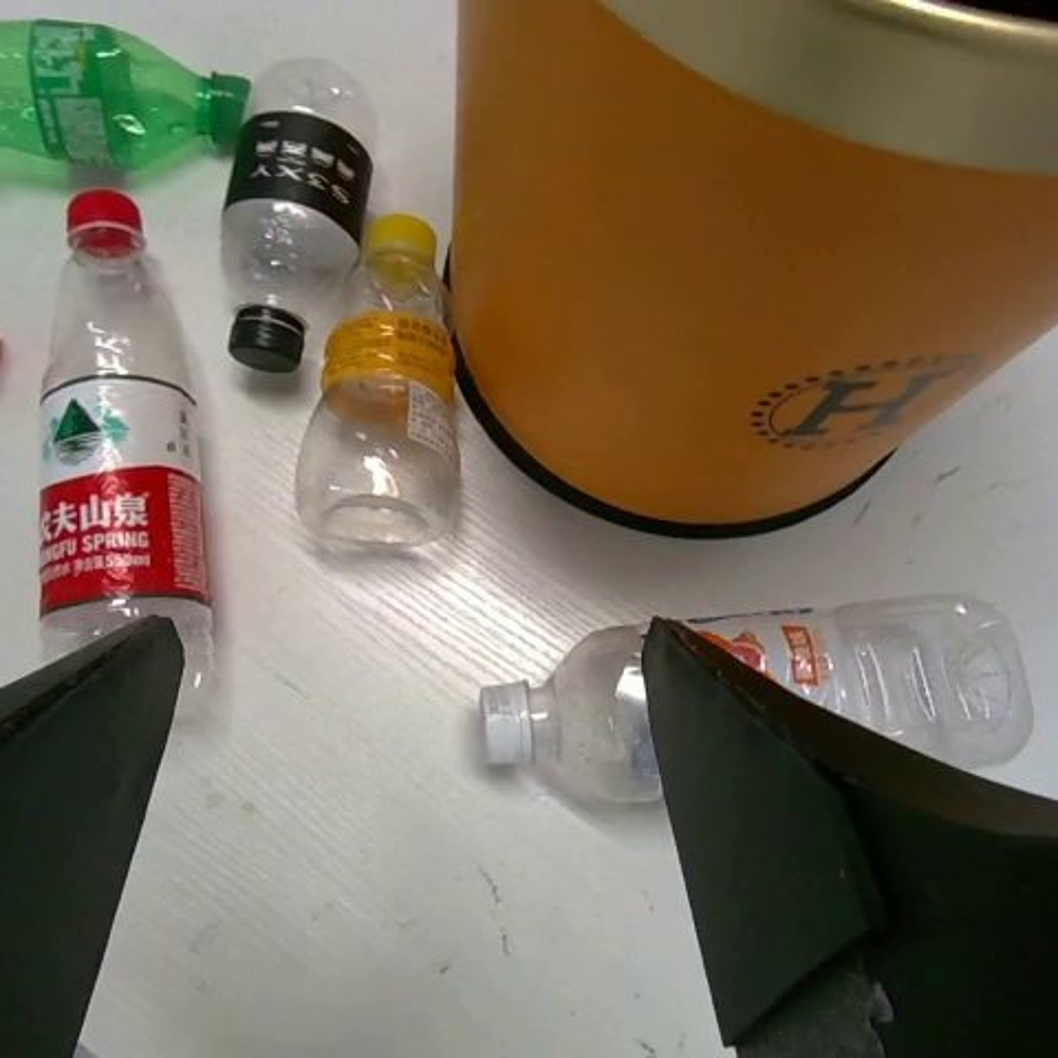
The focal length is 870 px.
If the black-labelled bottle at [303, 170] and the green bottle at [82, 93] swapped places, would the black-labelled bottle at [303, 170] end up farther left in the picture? yes
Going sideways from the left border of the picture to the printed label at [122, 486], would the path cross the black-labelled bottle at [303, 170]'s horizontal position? no
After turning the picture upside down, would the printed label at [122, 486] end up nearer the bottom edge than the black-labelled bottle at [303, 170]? no
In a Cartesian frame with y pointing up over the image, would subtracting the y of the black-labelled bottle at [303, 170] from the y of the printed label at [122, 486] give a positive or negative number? negative
